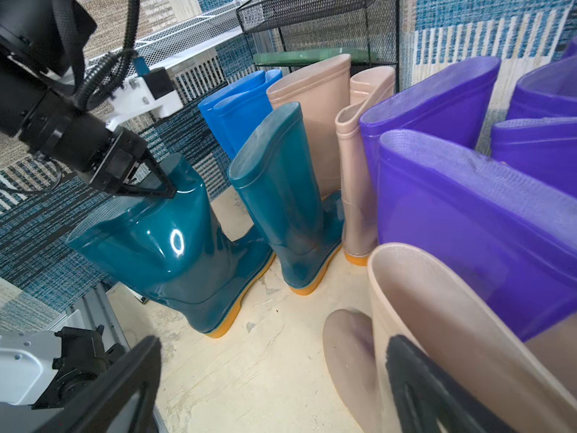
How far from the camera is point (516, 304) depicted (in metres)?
0.173

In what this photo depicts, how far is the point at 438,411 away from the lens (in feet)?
0.236

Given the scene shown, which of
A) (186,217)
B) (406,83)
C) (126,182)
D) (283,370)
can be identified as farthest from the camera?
(406,83)

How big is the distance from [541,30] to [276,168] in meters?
0.489

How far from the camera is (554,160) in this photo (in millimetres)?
213

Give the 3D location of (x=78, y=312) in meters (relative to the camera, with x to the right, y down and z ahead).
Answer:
(-0.508, 0.216, 0.557)

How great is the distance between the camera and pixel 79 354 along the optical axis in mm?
331

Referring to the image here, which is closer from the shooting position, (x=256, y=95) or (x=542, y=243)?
(x=542, y=243)

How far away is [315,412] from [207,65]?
2.475ft

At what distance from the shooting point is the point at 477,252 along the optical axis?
0.184 metres

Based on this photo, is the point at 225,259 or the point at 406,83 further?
the point at 406,83

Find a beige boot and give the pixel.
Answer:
[438, 337]

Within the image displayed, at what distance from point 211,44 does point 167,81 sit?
1.267 feet

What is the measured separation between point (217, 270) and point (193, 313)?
0.241 ft

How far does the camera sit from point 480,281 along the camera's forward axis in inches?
7.55

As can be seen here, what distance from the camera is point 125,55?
21.5cm

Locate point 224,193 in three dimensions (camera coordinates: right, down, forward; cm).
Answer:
(-20.4, -6.8, 75.0)

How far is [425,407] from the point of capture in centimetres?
8.0
